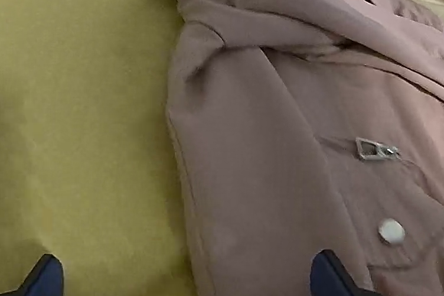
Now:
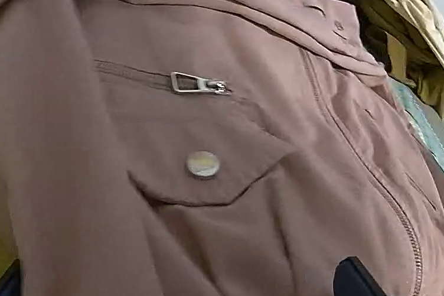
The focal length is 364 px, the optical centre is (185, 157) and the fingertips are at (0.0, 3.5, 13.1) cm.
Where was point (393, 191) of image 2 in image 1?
out of view
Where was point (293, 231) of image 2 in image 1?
out of view
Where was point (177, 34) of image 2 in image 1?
[354, 97]
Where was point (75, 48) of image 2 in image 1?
[294, 121]
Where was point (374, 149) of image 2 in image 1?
out of view
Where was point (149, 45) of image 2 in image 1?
[335, 110]
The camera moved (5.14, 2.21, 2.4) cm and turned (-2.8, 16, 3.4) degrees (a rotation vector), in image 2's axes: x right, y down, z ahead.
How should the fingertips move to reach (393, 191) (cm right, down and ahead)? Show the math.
Match in image 1: out of view, so can't triangulate
Depth by eye ≈ 22.5 cm
Right of the camera ≈ 14.6 cm
Down from the camera ≈ 2.4 cm
Offset = (right, down, depth) - fingertips = (14.6, 2.4, 22.5) - (0.0, 3.5, 13.1) = (14.6, -1.1, 9.4) cm
Between the fingers? no
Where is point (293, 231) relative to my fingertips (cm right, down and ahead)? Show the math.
Match in image 1: out of view, so can't triangulate
Depth by eye ≈ 15.5 cm
Right of the camera ≈ 4.8 cm
Down from the camera ≈ 3.3 cm
Offset = (right, down, depth) - fingertips = (4.8, 3.3, 15.5) - (0.0, 3.5, 13.1) = (4.8, -0.2, 2.4) cm
Between the fingers? no
